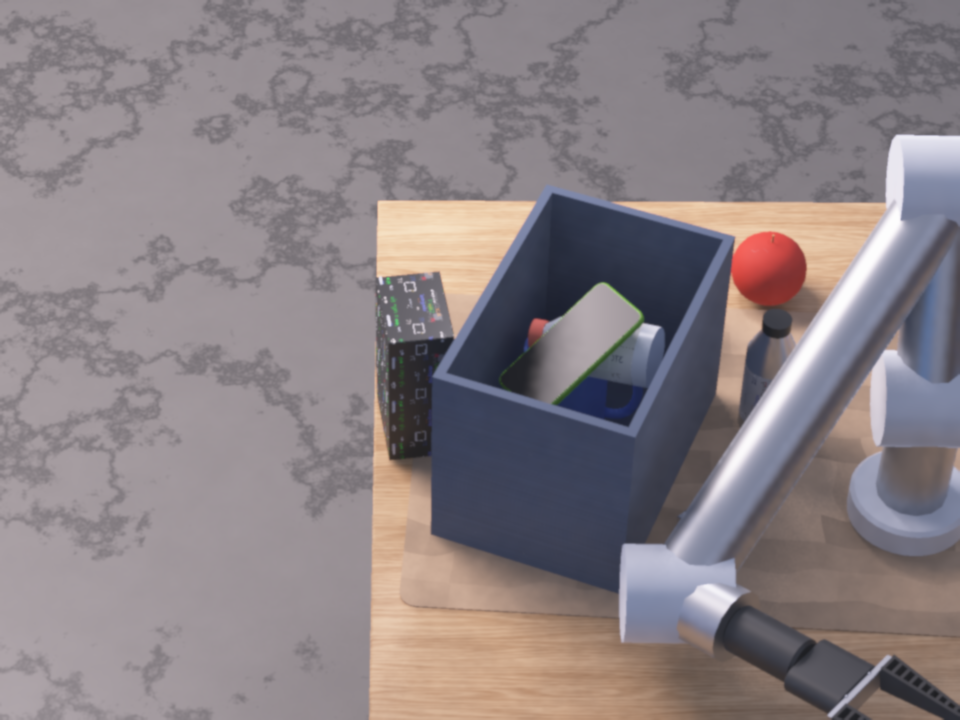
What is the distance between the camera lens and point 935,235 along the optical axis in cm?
232.1

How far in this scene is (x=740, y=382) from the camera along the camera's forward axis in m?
2.666

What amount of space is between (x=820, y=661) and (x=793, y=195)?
1790 mm

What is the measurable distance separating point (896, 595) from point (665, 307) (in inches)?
14.87

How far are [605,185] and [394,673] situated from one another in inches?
66.73

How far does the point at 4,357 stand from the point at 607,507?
1.514m

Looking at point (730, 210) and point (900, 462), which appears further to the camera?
point (730, 210)

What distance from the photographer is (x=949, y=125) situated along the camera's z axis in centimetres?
407.8

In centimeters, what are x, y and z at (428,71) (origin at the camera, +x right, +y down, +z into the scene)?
(-8.5, -47.4, 415.0)

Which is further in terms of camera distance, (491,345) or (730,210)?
(730,210)

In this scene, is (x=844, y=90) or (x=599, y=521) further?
(x=844, y=90)

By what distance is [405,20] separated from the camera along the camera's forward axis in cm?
424.8

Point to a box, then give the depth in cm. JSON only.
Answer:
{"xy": [409, 357], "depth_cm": 247.5}

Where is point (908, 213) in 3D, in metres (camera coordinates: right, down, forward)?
(0.393, -0.134, 2.319)

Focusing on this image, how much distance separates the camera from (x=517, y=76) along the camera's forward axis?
163.20 inches

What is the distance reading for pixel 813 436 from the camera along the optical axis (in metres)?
2.320

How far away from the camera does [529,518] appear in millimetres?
2430

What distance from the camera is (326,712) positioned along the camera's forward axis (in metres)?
3.204
